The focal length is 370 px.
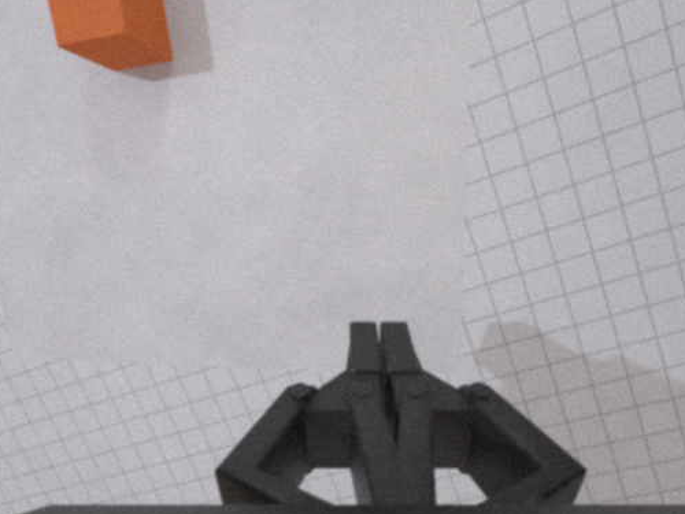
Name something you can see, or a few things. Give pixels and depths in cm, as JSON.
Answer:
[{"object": "cube", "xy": [113, 29], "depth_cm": 15.1}]

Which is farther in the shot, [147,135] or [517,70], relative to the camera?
[147,135]

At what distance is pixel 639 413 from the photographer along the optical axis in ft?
0.60

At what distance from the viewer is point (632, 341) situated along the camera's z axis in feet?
0.58

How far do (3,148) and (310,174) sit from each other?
17.6 centimetres

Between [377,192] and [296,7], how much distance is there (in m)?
0.09

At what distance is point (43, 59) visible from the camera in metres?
0.19

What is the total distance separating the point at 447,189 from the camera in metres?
0.18

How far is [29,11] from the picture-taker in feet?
0.62

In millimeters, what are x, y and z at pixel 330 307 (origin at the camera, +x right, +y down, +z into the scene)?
(-6, 27, 194)

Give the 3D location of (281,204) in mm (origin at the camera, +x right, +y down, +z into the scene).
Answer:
(-32, -27, 188)

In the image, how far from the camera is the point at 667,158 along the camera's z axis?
16.1 cm

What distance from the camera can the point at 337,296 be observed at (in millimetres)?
192

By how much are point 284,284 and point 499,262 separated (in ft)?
0.36

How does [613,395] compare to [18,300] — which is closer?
[613,395]

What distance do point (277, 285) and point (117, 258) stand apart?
0.09 metres

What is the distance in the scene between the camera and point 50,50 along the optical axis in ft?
0.63
